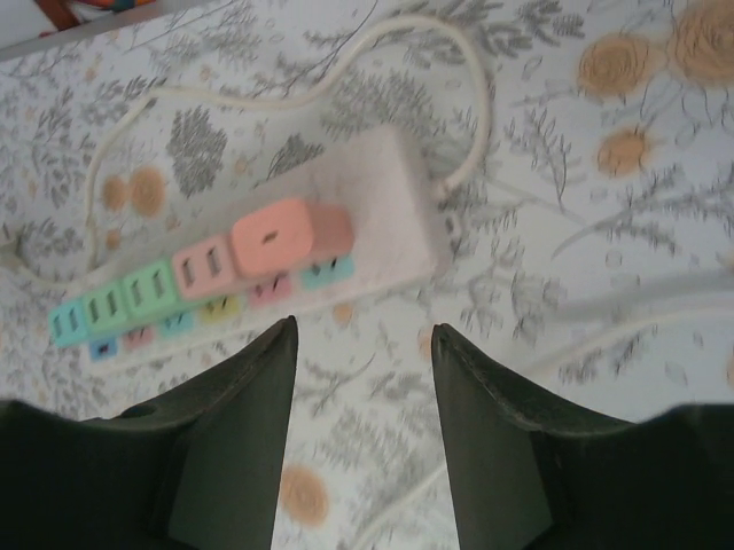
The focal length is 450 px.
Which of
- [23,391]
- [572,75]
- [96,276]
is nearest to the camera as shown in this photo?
[572,75]

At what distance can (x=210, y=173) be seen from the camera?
1.036ft

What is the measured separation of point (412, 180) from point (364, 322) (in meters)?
0.092

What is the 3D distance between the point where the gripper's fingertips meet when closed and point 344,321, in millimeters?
126

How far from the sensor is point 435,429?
9.91 inches

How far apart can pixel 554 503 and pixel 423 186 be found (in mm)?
183

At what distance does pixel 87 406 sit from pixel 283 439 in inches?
14.42

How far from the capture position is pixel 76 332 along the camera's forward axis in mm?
274

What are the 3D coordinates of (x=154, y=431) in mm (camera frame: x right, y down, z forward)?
(-25, 19, 53)

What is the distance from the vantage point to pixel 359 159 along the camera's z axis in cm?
22.7

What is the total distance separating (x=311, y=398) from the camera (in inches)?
11.38

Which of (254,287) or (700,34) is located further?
(254,287)

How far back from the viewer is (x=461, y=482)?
10.0 centimetres

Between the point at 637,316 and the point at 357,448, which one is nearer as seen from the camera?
the point at 637,316

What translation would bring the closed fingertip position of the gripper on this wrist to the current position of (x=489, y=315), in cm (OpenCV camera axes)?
(6.4, 0.3, 8.5)

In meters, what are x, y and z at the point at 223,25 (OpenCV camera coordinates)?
(-0.099, -0.167, 0.302)

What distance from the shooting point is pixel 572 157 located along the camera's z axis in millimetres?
212

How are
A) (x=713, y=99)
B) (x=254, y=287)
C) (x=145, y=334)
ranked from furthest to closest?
(x=145, y=334), (x=254, y=287), (x=713, y=99)

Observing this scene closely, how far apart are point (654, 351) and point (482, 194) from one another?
108mm

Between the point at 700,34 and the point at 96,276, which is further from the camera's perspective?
the point at 96,276

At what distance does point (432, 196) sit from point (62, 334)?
0.243 metres

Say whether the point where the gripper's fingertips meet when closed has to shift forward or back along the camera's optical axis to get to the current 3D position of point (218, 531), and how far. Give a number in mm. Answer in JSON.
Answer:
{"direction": "back", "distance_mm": 73}

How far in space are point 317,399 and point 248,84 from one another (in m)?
0.210

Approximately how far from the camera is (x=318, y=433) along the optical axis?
0.288 meters

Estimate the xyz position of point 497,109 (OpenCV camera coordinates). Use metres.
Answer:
(0.064, -0.082, 0.226)

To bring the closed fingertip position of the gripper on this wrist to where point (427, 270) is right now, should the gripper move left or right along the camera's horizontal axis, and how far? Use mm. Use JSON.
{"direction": "right", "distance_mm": 30}

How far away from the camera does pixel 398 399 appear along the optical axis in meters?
0.261
